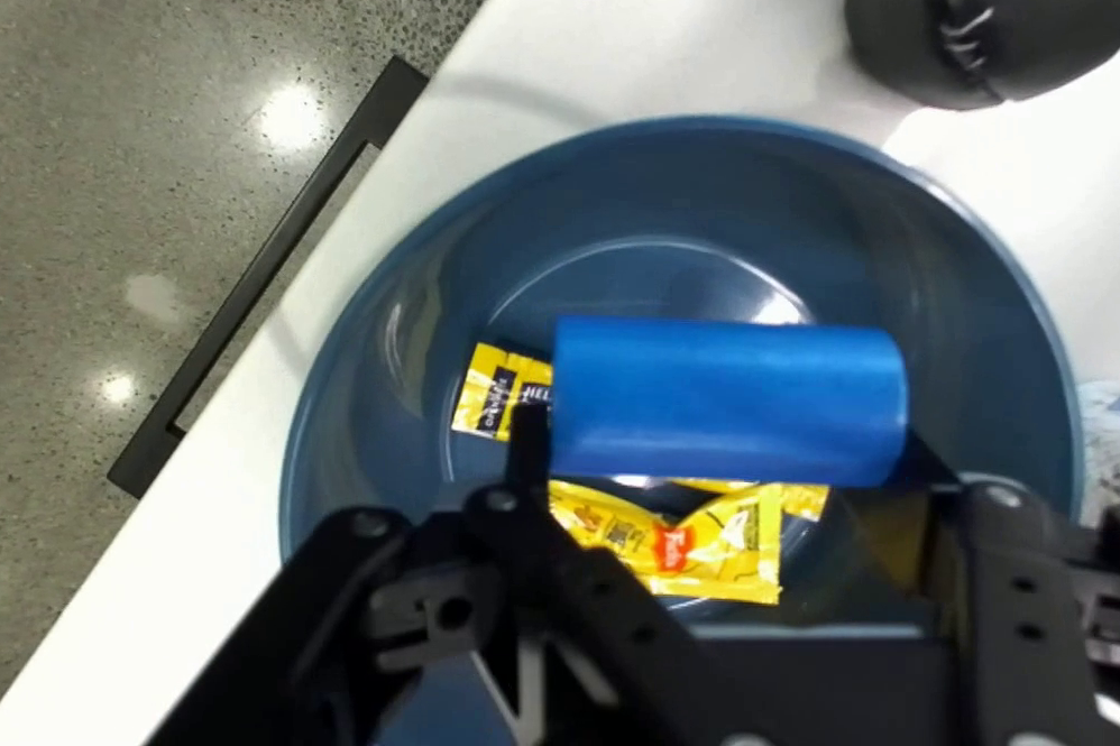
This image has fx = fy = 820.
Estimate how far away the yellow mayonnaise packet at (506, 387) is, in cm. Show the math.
Real span ~ 2.4 cm
Edges: (492, 436), (517, 354)
Apparent span = sqrt((517 - 492)**2 + (436 - 354)**2) = 86 px
Distance from the camera = focal length * real span / apparent span = 820 * 2.4 / 86 = 22.9 cm
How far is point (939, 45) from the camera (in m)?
0.173
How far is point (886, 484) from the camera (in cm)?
14.5
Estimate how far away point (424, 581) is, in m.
0.115
